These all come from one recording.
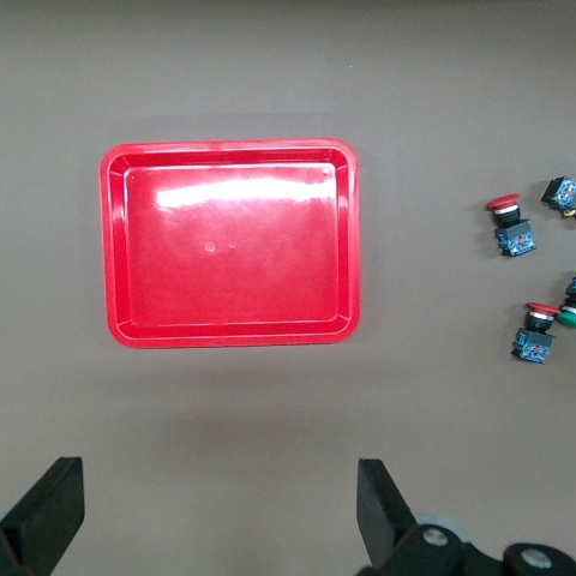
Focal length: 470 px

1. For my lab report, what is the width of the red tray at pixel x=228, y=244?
~33.4 cm
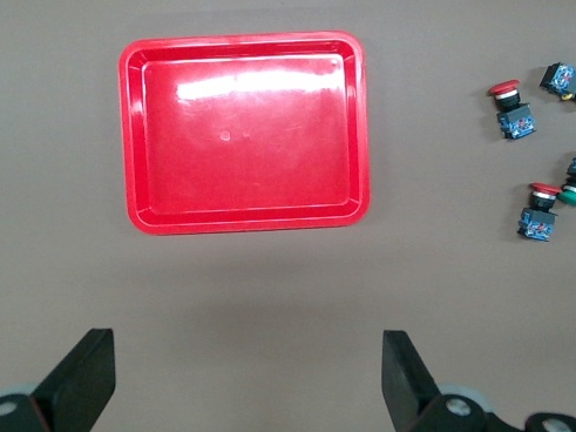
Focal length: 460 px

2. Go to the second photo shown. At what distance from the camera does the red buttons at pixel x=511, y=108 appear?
~62.9 cm
